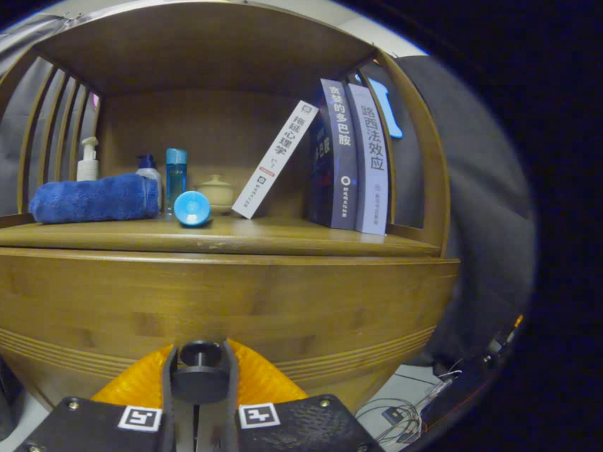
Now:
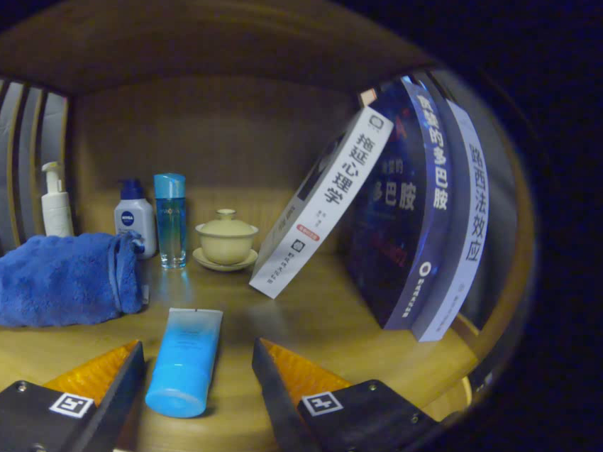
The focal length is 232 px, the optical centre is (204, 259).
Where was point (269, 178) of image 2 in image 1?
[245, 159]
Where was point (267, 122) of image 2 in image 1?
[244, 122]
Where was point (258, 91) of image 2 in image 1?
[239, 100]
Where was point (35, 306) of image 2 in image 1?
[88, 197]
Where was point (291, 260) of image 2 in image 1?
[258, 189]
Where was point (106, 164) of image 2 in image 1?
[126, 147]
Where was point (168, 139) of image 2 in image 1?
[174, 131]
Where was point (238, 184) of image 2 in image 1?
[223, 163]
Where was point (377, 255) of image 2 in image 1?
[320, 191]
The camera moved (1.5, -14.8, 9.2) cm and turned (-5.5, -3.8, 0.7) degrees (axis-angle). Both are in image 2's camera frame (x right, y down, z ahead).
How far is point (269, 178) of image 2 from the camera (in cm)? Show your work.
Same point in image 1: (245, 159)
Lens distortion: too large to triangulate
Estimated depth ≈ 33.3 cm
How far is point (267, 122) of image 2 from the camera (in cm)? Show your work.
Same point in image 1: (244, 122)
Lens distortion: too large to triangulate
Estimated depth ≈ 29.6 cm
